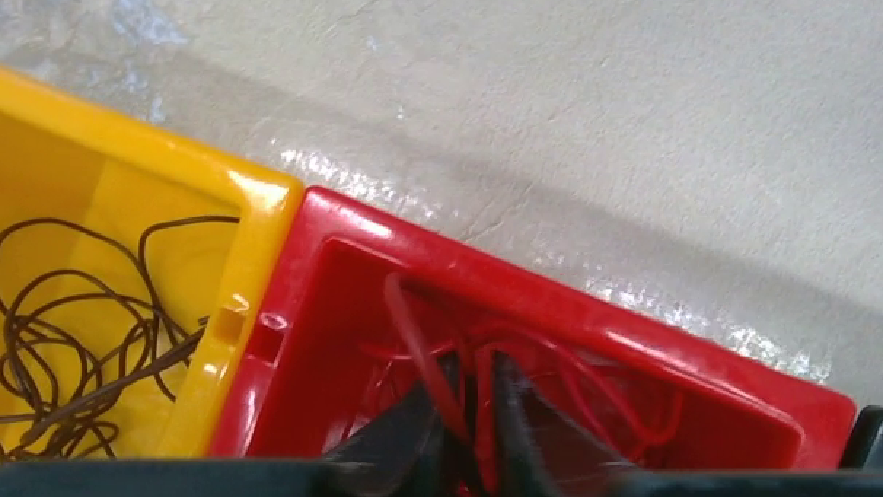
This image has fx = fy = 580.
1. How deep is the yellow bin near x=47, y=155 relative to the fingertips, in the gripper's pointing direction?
About 2.7 in along the axis.
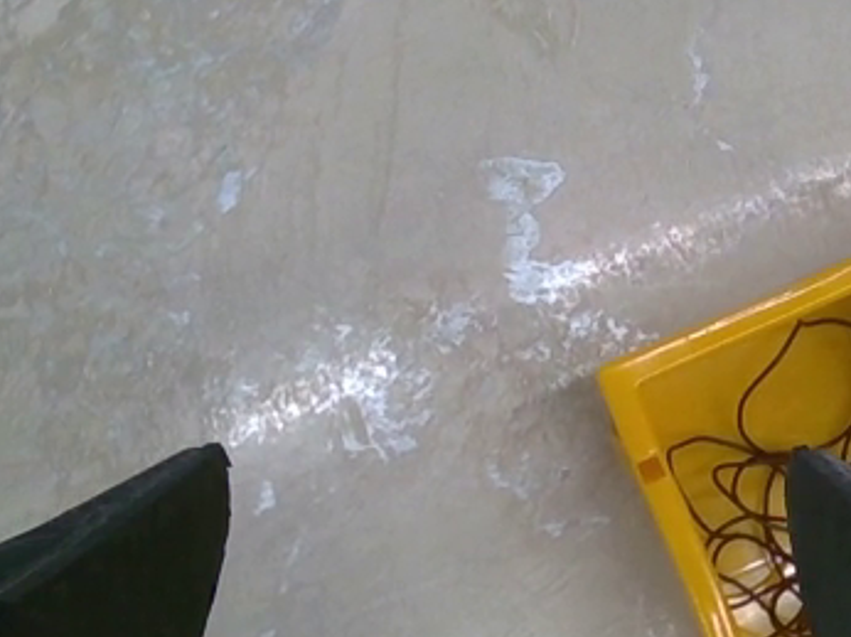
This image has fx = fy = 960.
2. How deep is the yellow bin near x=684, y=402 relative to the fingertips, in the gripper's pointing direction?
About 5.3 in along the axis.
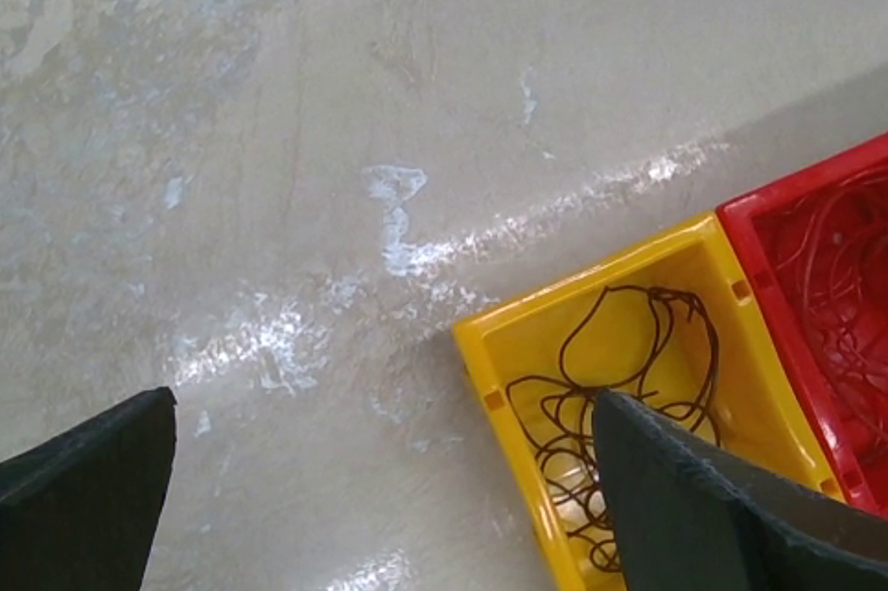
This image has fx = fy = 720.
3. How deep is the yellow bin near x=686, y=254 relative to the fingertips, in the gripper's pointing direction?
About 5.2 in along the axis.
